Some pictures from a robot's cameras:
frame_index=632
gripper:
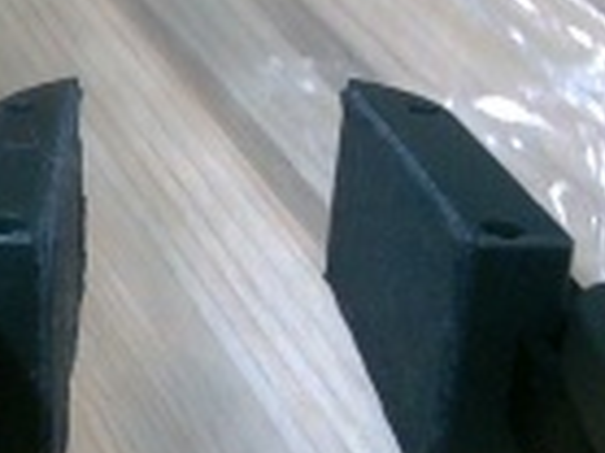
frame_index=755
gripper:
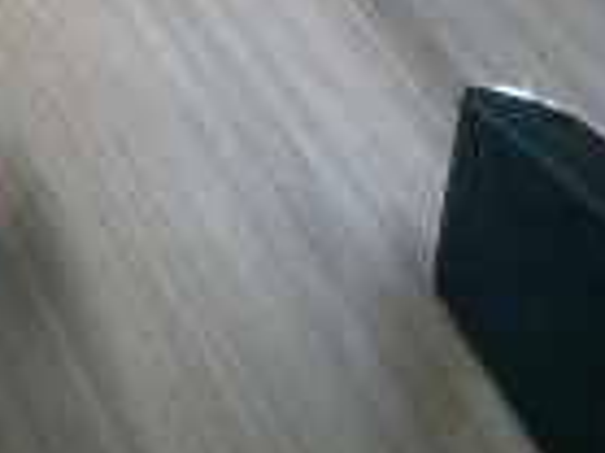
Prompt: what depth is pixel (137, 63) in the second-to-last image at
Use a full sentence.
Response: From where the picture was taken, pixel (137, 63) in the second-to-last image is about 22.1 centimetres away.

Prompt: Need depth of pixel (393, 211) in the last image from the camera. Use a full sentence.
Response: The camera sees pixel (393, 211) in the last image at a depth of 11.7 centimetres.

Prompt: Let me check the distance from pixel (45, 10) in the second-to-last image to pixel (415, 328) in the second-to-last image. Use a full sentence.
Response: distance from pixel (45, 10) in the second-to-last image to pixel (415, 328) in the second-to-last image is roughly 17.1 centimetres

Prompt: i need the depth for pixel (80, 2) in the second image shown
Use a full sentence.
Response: The scene depth at pixel (80, 2) in the second image shown is 12.1 centimetres.

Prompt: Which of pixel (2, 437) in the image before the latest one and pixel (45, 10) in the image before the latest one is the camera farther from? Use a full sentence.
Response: Seen from the camera, of pixel (2, 437) in the image before the latest one and pixel (45, 10) in the image before the latest one the further one is pixel (45, 10) in the image before the latest one.

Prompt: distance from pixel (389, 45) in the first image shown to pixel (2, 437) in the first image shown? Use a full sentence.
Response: Taking depth into account, pixel (389, 45) in the first image shown and pixel (2, 437) in the first image shown are 17.4 centimetres apart.

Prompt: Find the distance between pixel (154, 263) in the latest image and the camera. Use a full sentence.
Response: The distance from the camera to pixel (154, 263) in the latest image is 10.9 centimetres.

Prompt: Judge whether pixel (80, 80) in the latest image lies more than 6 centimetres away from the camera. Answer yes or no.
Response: Yes.

